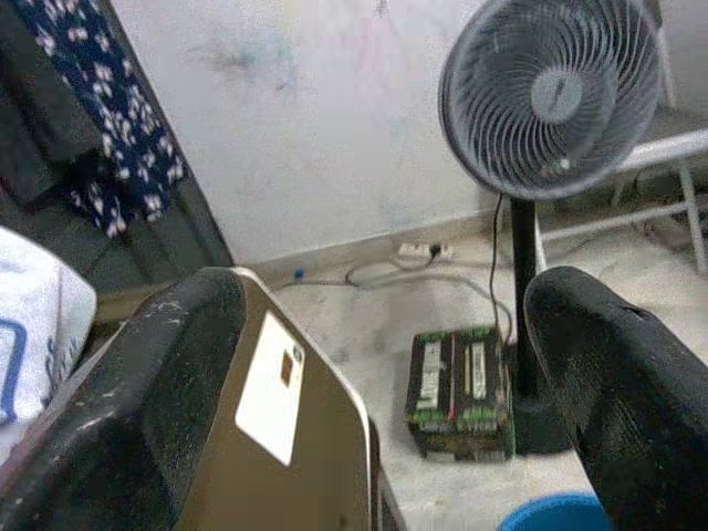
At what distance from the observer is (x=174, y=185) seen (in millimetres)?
1083

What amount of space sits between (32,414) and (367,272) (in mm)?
1233

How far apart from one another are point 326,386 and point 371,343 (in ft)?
2.742

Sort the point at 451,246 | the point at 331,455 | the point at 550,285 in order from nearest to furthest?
the point at 550,285 → the point at 331,455 → the point at 451,246

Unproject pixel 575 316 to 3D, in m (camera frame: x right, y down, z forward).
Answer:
(0.040, 0.009, 0.083)

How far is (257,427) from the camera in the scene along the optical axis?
27.1 cm

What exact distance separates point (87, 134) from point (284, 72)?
2.066 ft

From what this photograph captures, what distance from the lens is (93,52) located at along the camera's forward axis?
90.7 cm

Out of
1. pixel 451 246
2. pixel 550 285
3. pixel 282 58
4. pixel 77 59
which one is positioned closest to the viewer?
pixel 550 285

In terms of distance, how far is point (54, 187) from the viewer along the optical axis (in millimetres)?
803

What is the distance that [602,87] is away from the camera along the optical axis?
535 mm

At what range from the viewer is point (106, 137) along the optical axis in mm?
810

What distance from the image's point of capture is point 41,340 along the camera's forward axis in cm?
26.1

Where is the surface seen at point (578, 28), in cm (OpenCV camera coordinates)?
(25.7, -27.6, 52.1)

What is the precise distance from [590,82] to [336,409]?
47.4 cm

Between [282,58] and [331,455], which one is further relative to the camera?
[282,58]

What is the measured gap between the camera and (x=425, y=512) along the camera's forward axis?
0.843 meters

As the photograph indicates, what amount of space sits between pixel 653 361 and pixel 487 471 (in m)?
0.921

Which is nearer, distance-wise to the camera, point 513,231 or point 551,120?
point 551,120

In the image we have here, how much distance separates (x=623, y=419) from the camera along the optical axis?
67mm

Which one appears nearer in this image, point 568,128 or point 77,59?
point 568,128

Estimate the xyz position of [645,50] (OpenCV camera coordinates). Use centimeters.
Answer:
(33.7, -25.2, 52.4)

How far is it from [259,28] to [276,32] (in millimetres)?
43
